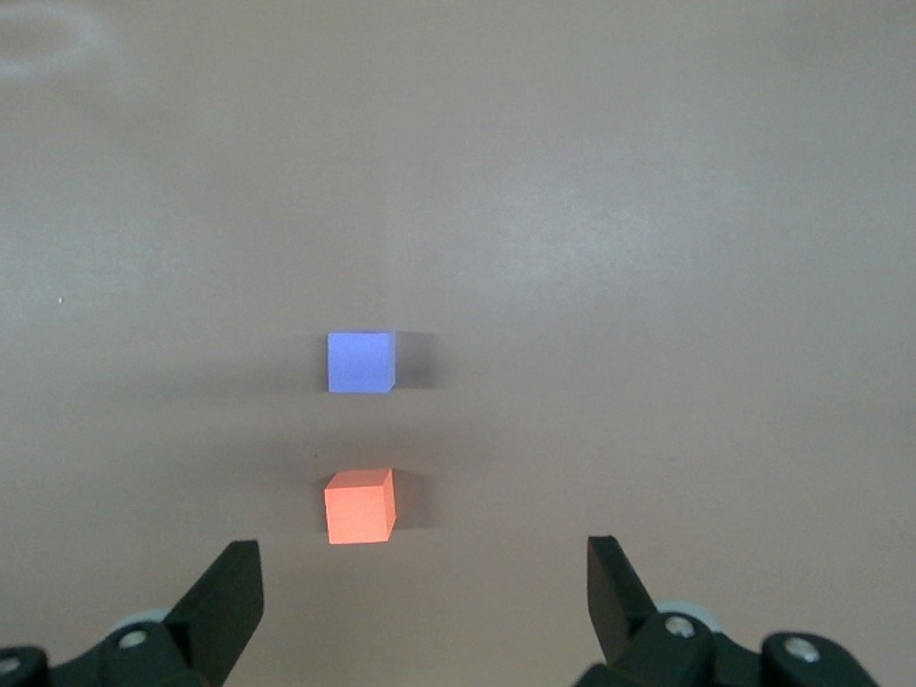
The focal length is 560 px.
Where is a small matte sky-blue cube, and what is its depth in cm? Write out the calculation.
Position in the image: (361, 357)
Opposite edges: (328, 362), (394, 362)
Size in pixels = 394 - 328 = 66 px
True size ~ 6.6 cm
Distance = focal length * true size / size in pixels = 560 * 6.6 / 66 = 56.0 cm
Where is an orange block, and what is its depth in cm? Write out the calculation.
Position in the image: (358, 494)
Opposite edges: (358, 471), (362, 541)
Size in pixels = sqrt((362 - 358)**2 + (541 - 471)**2) = 70 px
True size ~ 7.3 cm
Distance = focal length * true size / size in pixels = 560 * 7.3 / 70 = 58.4 cm
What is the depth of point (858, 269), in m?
0.590
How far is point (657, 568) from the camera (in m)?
0.636
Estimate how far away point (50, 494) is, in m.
0.641
